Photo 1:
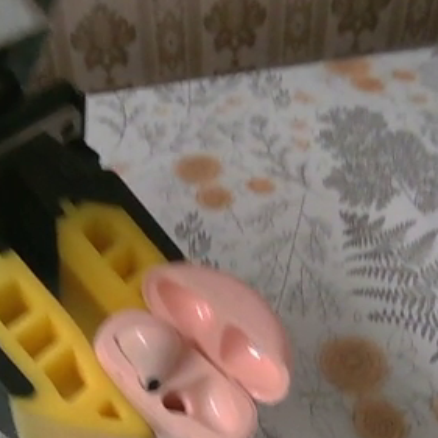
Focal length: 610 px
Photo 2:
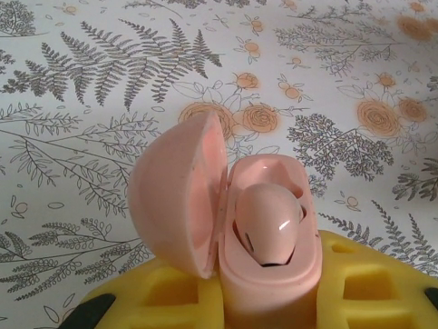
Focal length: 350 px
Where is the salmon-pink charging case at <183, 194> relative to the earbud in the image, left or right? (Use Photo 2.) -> left
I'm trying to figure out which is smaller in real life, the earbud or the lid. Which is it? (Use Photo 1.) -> earbud
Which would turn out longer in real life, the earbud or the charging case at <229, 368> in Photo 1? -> charging case
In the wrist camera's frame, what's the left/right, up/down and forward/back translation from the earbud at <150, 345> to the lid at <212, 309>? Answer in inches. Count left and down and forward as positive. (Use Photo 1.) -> (-0.6, -0.4, 0.3)
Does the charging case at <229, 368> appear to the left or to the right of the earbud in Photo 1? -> right
